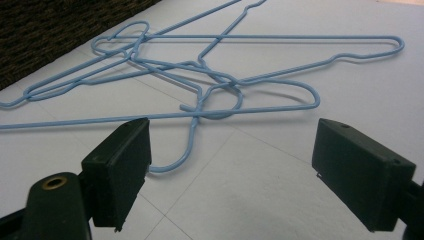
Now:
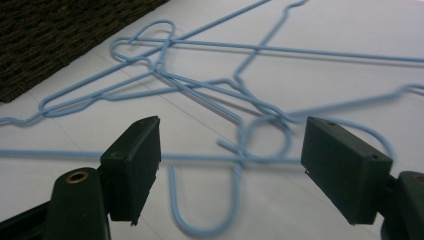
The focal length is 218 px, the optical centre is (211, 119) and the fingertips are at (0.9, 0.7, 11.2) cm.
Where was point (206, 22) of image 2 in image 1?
[178, 22]
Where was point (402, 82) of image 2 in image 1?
[336, 53]
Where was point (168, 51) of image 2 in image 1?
[143, 45]
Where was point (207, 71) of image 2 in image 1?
[175, 57]
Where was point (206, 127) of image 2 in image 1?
[171, 97]
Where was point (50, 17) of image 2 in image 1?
[37, 17]
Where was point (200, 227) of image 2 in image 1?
[159, 167]
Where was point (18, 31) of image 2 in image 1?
[8, 28]
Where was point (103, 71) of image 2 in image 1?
[84, 63]
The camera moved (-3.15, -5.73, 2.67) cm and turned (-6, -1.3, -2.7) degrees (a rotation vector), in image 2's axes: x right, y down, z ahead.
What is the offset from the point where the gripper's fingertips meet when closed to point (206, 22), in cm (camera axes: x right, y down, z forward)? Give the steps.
Same point in image 1: (178, 22)
Lens distortion: small
With the camera's turn undone = (178, 22) rotated by (6, 1.3, 2.7) degrees = (187, -8)
Parallax in y = -8 - 22 = -30 px
Pixels from centre = -8 - 119 = -127 px
Depth = (focal length · move down - pixels from centre · move ahead) / parallax = (218 · (-5.73) - (-127) · 2.67) / (-30) = (-1249.14 - (-339.09)) / (-30) = -910.05 / (-30) = 30.3 cm
Right of the camera = (x - centre x) · depth / focal length = (206 - 211) · 30.3 / 218 = -0.7 cm
Down from the camera = (y - centre y) · depth / focal length = (22 - 119) · 30.3 / 218 = -13.5 cm
Offset = (right, down, depth) - fingertips = (-0.7, -13.5, 30.3) - (0.9, 0.7, 11.2) = (-1.6, -14.2, 19.1) cm
Is that point where the fingertips would close? no
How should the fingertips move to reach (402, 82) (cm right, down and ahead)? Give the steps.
Same point in image 1: (336, 53)
Lens distortion: small
With the camera's turn undone = (336, 53) rotated by (6, 1.3, 2.7) degrees = (351, 33)
Parallax in x = 351 - 402 = -51 px
Pixels from centre = 351 - 211 = 140 px
Depth = (focal length · move right - pixels from centre · move ahead) / parallax = (218 · (-3.15) - 140 · 2.67) / (-51) = (-686.7 - 373.8) / (-51) = -1060.5 / (-51) = 20.8 cm
Right of the camera ≈ 18.4 cm
Down from the camera ≈ -3.6 cm
Offset = (right, down, depth) - fingertips = (18.4, -3.6, 20.8) - (0.9, 0.7, 11.2) = (17.5, -4.3, 9.6) cm
Is that point where the fingertips would close? no
